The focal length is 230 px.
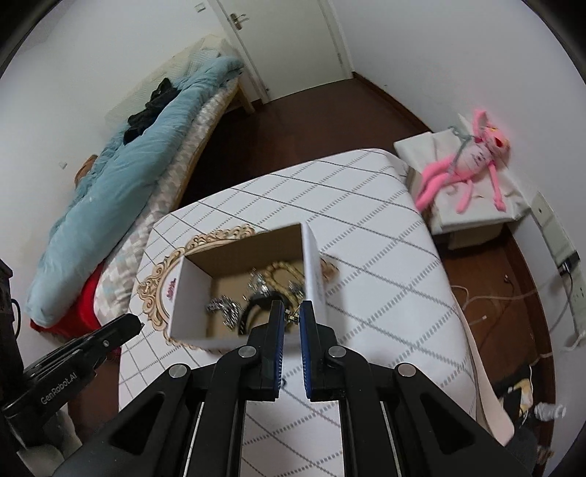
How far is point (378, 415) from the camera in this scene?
44 millimetres

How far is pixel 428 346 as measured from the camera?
19.5 cm

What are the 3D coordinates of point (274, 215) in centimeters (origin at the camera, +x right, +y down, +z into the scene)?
(-2.9, -5.7, 37.5)

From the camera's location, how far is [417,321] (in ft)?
0.701

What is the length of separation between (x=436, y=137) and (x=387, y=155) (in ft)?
1.647

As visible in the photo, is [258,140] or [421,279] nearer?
[421,279]

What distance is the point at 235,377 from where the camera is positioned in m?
0.062

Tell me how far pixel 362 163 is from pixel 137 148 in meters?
0.699

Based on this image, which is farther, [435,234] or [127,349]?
[435,234]

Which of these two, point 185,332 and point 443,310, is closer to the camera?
point 443,310

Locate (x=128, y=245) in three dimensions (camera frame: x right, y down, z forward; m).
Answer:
(-0.436, -0.010, 0.492)

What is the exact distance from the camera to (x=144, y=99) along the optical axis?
1.521 meters

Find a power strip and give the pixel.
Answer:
(576, 290)

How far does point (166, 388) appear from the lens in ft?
0.172

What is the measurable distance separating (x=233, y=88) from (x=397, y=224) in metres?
1.668

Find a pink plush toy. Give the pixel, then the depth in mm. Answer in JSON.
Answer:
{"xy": [473, 161], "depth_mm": 490}

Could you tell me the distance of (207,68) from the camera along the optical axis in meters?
1.147

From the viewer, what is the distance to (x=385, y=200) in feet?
1.027

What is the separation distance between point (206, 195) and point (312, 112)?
1.008 m

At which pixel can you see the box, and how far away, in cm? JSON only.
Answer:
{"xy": [190, 293], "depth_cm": 28.7}
